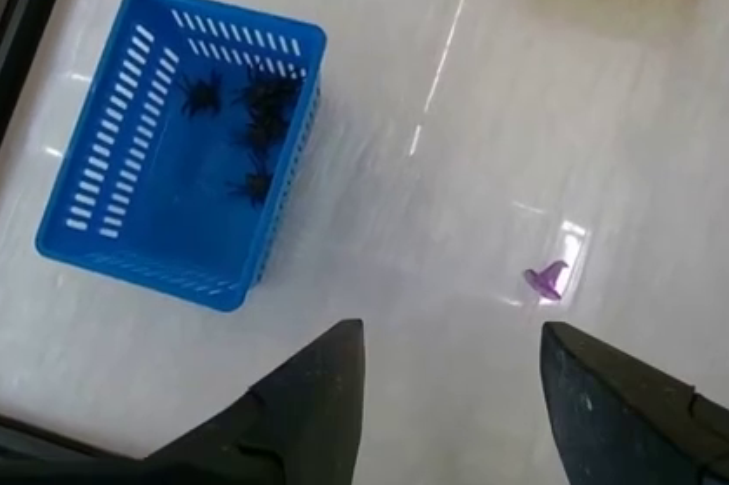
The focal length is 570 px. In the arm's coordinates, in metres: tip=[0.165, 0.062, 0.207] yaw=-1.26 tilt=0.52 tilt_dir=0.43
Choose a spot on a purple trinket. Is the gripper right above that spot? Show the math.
Purple trinket: at (545, 282)
Where the gripper would land: (450, 342)
Error right in the picture ≈ 0.055 m
Error up in the picture ≈ 0.033 m
Picture right, in the arm's axes = (cos(yaw), sin(yaw)) = (cos(-1.26), sin(-1.26)) = (0.306, -0.952)
Picture up, in the arm's axes = (-sin(yaw), cos(yaw)) = (0.952, 0.306)
Move = error right × picture right + error up × picture up = 0.055 × (0.306, -0.952) + 0.033 × (0.952, 0.306) = (0.048, -0.042) m
Target = tip + move = (0.165, 0.062) + (0.048, -0.042) = (0.213, 0.020) m
Distance to move = √(0.048² + (-0.042)²) = 0.064 m
Lined up (within 0.02 m)? 0.064 ≥ 0.02, so no
